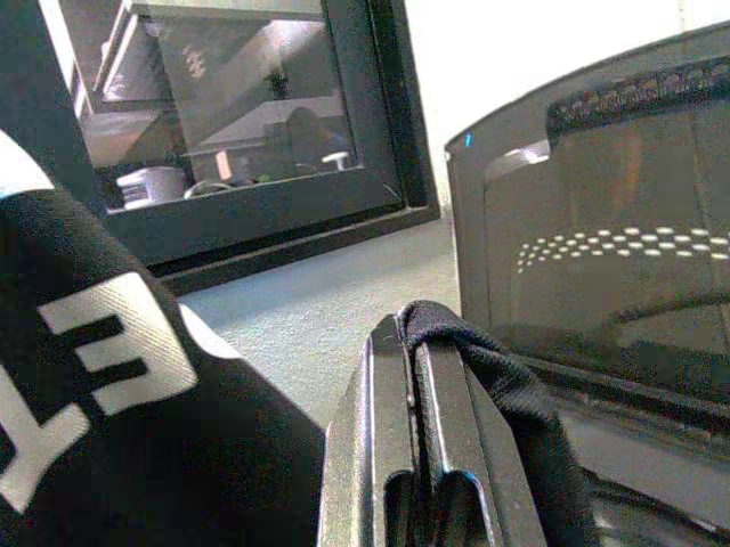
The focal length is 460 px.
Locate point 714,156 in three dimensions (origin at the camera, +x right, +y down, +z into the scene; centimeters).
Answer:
(26.4, -8.2, 34.2)

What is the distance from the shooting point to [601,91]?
402 millimetres

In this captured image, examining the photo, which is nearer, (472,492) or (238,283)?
(472,492)

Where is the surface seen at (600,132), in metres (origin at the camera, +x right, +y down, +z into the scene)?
(0.214, -0.121, 0.412)

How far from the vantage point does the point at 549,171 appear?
465mm

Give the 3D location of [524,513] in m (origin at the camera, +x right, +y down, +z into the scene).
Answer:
(0.022, 0.033, 0.062)

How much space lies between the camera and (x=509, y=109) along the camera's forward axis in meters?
0.51

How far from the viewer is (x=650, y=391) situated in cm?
40.2

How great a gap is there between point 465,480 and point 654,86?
0.41 m

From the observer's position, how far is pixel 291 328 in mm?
542

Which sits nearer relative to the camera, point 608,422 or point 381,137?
point 608,422

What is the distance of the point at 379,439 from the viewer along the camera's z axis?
0.07 metres

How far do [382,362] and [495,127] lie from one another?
0.51 m

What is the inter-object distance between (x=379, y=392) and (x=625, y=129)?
410 millimetres

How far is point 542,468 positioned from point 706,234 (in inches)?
14.56

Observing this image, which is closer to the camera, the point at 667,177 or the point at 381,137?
the point at 667,177

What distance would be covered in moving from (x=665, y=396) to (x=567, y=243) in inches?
6.31

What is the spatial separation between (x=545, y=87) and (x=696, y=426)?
0.33m

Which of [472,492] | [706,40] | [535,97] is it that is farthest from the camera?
[535,97]

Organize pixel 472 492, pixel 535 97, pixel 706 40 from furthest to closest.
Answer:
pixel 535 97, pixel 706 40, pixel 472 492

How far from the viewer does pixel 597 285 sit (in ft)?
1.44

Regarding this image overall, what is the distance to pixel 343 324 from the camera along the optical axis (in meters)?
0.58

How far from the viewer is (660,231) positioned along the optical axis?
386 mm
